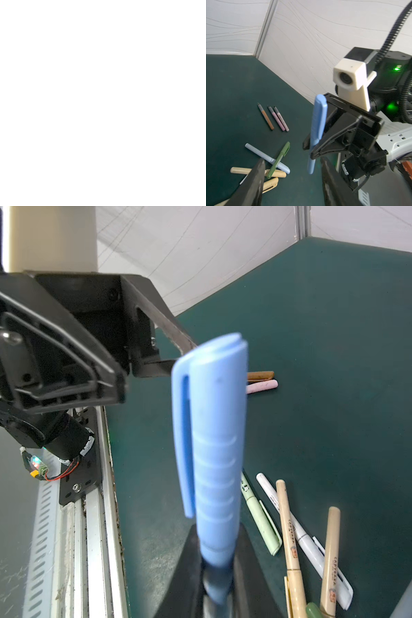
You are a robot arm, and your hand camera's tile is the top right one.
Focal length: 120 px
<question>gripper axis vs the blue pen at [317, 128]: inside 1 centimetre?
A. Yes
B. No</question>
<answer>B</answer>
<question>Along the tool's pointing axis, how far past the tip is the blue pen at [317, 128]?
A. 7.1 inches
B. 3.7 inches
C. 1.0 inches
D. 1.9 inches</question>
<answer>D</answer>
